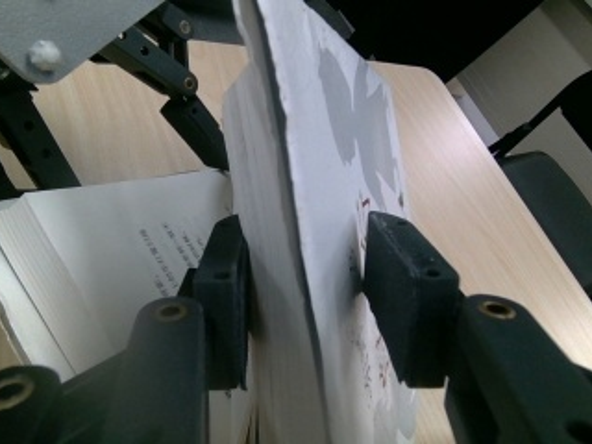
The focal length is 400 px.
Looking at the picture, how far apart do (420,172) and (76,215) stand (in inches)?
13.23

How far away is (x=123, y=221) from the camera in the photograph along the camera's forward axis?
0.477ft

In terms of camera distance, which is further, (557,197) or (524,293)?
(557,197)

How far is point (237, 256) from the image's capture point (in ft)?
0.270

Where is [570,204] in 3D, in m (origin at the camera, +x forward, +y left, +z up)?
(1.057, -0.698, 0.045)

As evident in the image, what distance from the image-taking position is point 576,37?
4.204ft

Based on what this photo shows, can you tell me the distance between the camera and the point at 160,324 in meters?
0.064

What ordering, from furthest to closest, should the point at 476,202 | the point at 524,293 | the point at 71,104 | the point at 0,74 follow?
the point at 476,202 → the point at 524,293 → the point at 71,104 → the point at 0,74

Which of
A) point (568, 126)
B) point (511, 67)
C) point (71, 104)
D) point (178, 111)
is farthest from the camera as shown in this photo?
point (511, 67)

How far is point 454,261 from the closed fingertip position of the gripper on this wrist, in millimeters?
282

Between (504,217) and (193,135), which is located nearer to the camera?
(193,135)

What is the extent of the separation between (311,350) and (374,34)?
142.6 cm

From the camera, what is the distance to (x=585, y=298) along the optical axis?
434 mm

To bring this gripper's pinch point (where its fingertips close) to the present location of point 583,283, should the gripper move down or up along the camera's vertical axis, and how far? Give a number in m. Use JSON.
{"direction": "down", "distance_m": 0.125}

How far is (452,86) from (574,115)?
2.677 ft

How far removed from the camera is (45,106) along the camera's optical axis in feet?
0.776

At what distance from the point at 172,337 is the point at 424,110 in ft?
1.531

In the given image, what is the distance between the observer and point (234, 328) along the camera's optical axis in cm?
7.4

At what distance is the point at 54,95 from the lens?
244mm

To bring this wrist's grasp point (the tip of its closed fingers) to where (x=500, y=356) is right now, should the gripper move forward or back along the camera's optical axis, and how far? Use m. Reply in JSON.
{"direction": "back", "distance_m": 0.053}

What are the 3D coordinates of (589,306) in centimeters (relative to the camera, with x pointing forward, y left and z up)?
(43.1, -30.4, -8.8)

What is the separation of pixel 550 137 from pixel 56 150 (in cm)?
154.4

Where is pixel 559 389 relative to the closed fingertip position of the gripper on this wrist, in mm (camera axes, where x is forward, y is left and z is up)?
(-59, -32, -13)

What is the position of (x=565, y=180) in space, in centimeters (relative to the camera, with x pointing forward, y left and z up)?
(111.9, -72.5, 11.3)

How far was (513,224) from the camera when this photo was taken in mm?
438

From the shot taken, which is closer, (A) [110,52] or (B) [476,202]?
(A) [110,52]

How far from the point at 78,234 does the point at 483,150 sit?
0.476 m
